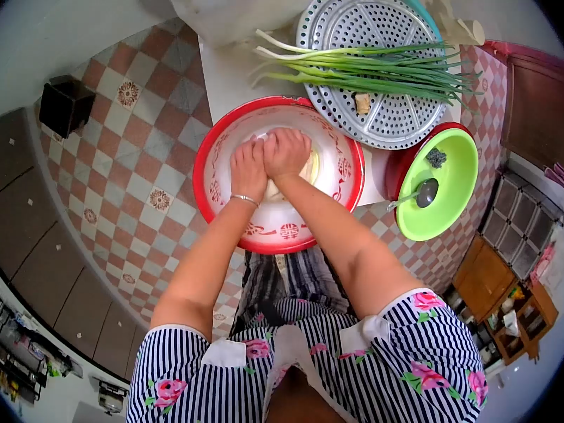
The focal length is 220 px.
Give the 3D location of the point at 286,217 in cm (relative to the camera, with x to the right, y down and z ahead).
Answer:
(1.1, 1.5, 57.8)

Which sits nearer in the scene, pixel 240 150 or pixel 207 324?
pixel 207 324

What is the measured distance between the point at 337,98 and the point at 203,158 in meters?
0.267

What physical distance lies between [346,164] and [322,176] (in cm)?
8.3

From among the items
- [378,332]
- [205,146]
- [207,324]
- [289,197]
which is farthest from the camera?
[289,197]

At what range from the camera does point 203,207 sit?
428mm

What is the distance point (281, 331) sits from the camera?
0.281 meters

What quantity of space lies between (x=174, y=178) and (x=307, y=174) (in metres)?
0.796

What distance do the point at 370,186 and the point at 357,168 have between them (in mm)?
183

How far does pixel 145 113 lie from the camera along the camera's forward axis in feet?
2.644

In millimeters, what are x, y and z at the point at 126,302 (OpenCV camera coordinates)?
(-1307, 802, 1370)

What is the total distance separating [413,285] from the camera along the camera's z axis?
0.235 meters

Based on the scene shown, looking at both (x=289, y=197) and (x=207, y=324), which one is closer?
(x=207, y=324)

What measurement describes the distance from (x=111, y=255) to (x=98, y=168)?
2.158ft

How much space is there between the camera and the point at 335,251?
33.5 centimetres

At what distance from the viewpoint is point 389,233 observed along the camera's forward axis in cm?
141.6

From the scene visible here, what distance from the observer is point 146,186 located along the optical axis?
0.990m

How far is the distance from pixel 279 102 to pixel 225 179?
9.11 inches

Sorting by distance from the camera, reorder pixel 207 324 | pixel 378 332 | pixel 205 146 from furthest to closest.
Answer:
pixel 205 146 → pixel 207 324 → pixel 378 332

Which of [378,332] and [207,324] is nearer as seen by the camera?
[378,332]

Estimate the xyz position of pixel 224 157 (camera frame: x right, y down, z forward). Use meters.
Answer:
(-0.132, -0.124, 0.474)

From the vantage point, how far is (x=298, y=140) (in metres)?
0.418

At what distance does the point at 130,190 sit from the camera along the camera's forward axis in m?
0.981
